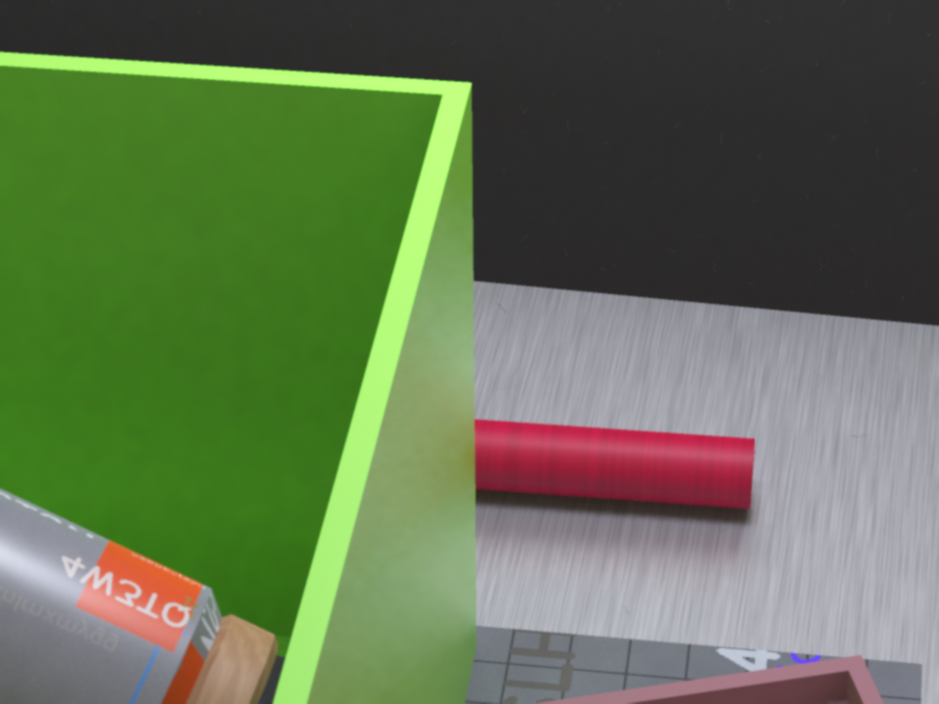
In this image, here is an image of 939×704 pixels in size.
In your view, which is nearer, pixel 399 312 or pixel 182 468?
pixel 399 312

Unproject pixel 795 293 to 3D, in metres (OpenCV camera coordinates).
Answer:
(0.146, -0.026, 1.280)

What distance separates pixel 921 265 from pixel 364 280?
1.485 feet

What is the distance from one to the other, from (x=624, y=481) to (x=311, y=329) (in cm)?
17.0

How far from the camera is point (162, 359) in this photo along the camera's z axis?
35.39 inches

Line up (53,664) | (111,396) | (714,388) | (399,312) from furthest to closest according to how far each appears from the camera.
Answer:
(714,388) → (111,396) → (399,312) → (53,664)

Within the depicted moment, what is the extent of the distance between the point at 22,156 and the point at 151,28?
1.332 ft

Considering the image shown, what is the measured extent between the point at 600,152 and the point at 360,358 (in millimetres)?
388

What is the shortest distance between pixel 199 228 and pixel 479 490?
203 mm

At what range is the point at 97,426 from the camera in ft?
3.015

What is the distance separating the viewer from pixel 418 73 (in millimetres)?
1247

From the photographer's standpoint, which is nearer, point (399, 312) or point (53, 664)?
point (53, 664)

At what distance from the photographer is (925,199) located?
123.9 cm

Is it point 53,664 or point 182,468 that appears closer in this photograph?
point 53,664

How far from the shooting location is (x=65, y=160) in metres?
0.859

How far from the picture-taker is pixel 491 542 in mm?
1006

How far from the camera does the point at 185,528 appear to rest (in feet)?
3.083

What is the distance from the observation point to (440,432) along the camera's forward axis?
0.822 m

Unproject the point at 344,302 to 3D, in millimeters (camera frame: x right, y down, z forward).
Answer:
(-38, -15, 876)

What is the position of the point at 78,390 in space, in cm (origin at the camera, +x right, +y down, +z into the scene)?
(-12.4, 1.2, 91.1)

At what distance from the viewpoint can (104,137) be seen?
852 mm

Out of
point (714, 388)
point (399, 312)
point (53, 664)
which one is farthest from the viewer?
point (714, 388)

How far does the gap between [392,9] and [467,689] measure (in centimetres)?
38.7
